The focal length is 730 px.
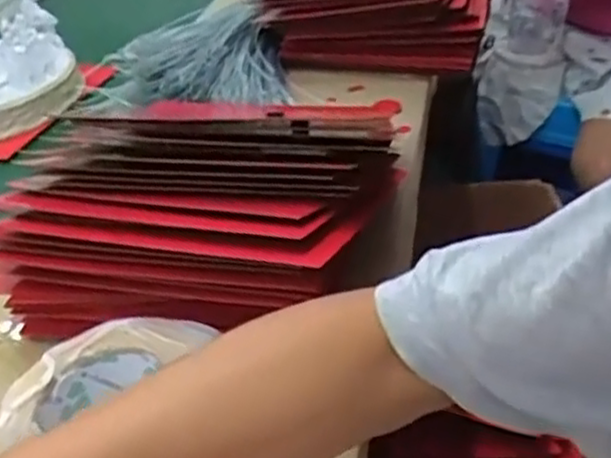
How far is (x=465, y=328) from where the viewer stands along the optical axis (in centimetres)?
29.6

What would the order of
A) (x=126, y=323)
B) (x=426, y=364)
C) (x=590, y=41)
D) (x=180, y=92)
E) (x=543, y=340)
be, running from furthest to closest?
(x=590, y=41) → (x=180, y=92) → (x=126, y=323) → (x=426, y=364) → (x=543, y=340)

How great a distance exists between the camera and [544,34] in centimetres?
127.7

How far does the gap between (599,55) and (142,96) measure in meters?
0.852

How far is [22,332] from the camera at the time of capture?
20.55 inches

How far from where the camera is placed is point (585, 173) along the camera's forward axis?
1.271m

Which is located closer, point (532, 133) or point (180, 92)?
point (180, 92)

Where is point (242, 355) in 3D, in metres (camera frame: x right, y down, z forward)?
(-0.026, 0.051, 0.304)

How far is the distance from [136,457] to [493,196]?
0.902m

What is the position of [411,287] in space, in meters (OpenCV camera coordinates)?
(0.047, 0.025, 0.327)

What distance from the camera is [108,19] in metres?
1.344

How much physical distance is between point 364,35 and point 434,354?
0.550 metres

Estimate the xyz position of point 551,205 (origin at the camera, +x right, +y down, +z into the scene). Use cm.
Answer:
(38.1, -3.8, 113.9)

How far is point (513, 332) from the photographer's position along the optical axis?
0.283 m

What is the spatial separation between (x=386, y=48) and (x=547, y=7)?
1.931ft

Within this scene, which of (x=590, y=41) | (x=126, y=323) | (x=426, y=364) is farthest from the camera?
(x=590, y=41)

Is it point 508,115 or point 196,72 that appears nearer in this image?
point 196,72

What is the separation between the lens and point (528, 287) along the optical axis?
0.918 ft

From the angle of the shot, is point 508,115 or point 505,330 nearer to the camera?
point 505,330

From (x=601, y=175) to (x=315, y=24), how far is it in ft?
2.265

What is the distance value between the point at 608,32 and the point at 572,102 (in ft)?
0.495

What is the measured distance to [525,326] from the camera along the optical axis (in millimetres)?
280

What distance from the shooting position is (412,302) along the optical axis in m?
0.318
